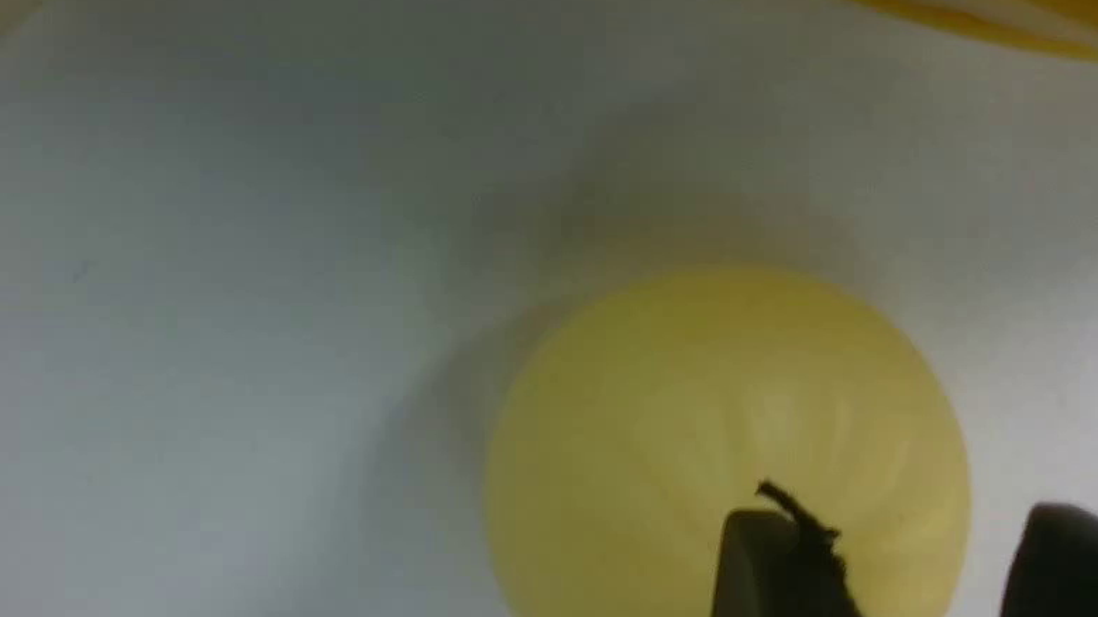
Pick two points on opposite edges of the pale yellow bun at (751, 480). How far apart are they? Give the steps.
Physical span ≈ 5.5 cm
Edges: (497, 575), (952, 407)
Span in pixels = sqrt((952 - 497)^2 + (575 - 407)^2) = 485 px
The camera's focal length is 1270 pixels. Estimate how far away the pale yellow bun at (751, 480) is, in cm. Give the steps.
Distance from the camera = focal length * physical span / span in pixels = 1270 * 5.5 / 485 = 14.4 cm
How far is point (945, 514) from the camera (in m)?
0.14
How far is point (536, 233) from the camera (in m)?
0.15
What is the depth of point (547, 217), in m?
0.15
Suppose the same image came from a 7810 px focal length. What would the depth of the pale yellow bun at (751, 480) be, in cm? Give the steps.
Distance from the camera = focal length * physical span / span in pixels = 7810 * 5.5 / 485 = 88.6 cm
